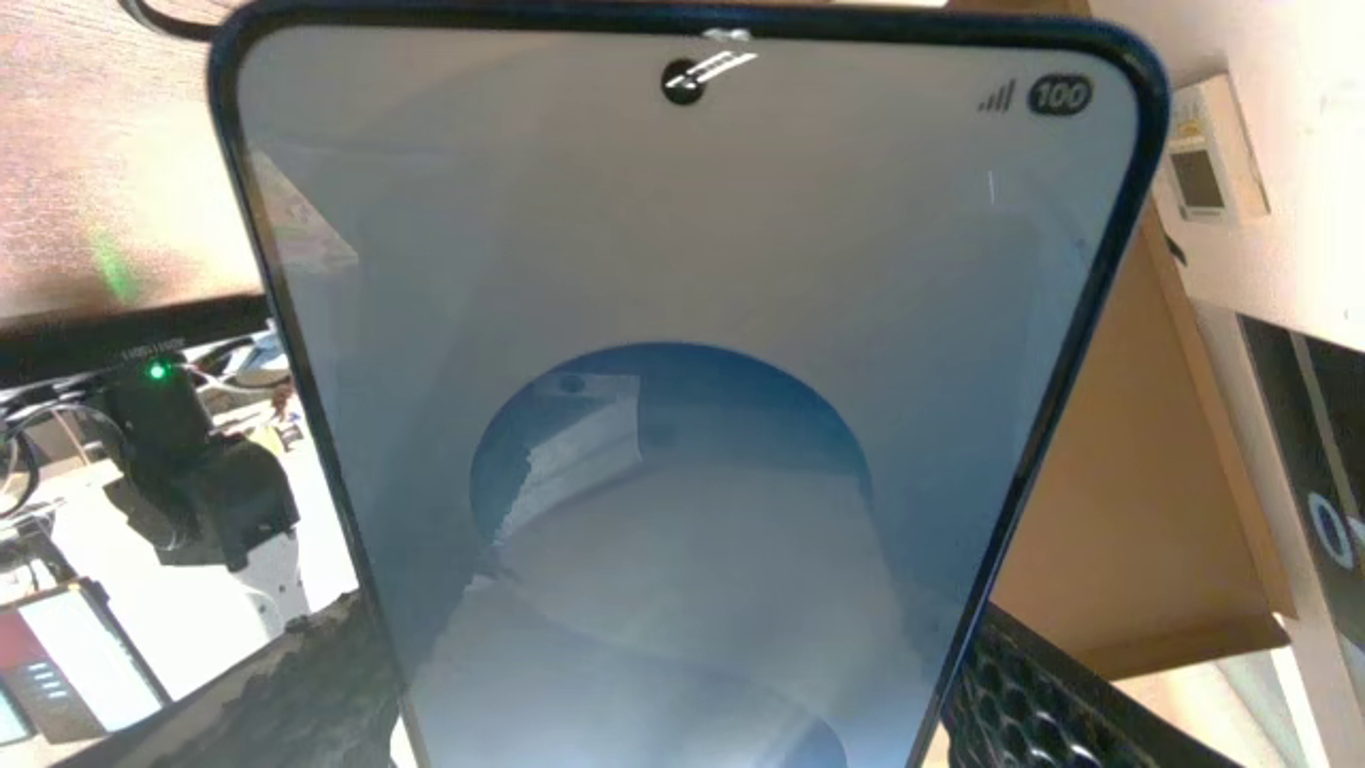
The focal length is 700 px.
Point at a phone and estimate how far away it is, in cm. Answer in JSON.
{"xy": [689, 248], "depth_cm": 6.1}
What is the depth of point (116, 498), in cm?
46.1
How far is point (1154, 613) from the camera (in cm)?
86.3
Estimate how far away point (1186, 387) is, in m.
0.804
